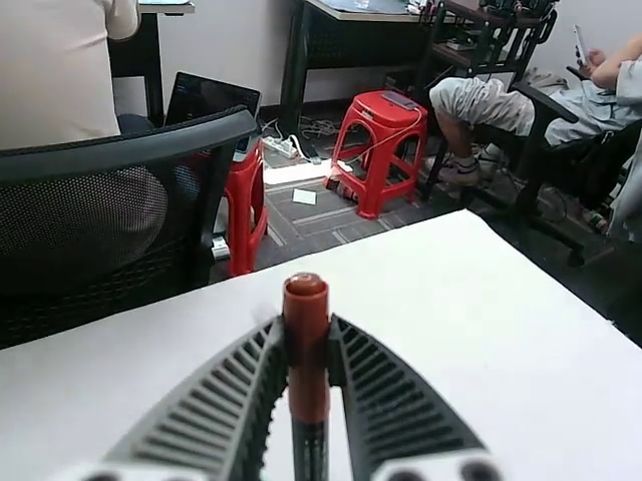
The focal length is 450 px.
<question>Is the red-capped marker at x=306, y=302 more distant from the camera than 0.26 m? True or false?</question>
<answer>false</answer>
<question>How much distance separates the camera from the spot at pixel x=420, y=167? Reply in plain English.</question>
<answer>Looks like 2.23 m.</answer>
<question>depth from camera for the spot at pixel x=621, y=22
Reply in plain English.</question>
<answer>2.20 m.</answer>
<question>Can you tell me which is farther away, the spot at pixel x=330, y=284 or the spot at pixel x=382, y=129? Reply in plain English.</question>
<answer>The spot at pixel x=382, y=129 is the more distant one.</answer>
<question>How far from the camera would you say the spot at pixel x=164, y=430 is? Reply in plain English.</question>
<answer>About 0.09 m.</answer>
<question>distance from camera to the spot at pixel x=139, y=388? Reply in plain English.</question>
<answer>That's 0.42 m.</answer>
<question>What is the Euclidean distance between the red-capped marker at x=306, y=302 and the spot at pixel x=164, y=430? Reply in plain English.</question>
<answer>It comes to 0.05 m.</answer>
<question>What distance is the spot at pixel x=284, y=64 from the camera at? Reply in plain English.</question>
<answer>Roughly 2.31 m from the viewpoint.</answer>
